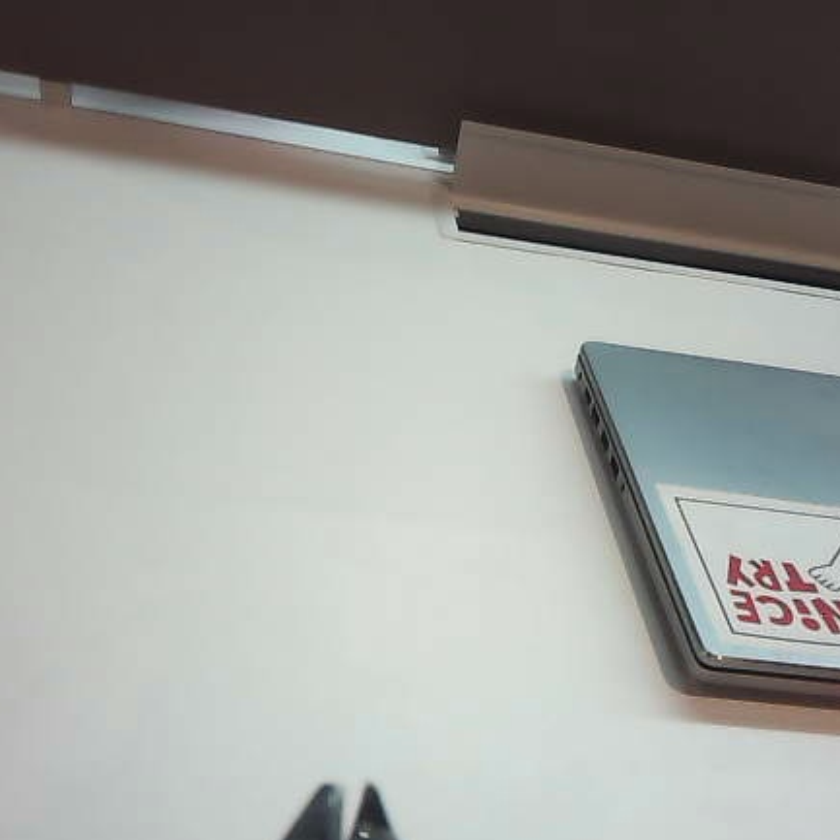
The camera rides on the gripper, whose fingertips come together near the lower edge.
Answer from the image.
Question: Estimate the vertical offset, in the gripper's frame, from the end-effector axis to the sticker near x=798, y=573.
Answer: Down: 12.4cm

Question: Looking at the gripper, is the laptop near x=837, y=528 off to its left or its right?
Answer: Right

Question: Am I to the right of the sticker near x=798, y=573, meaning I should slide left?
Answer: Nope

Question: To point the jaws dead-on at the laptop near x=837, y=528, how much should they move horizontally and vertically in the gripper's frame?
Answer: Right: 17.9cm, down: 12.7cm

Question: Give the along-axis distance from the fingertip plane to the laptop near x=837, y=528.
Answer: 25.6cm

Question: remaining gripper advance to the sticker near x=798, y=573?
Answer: 22.0cm

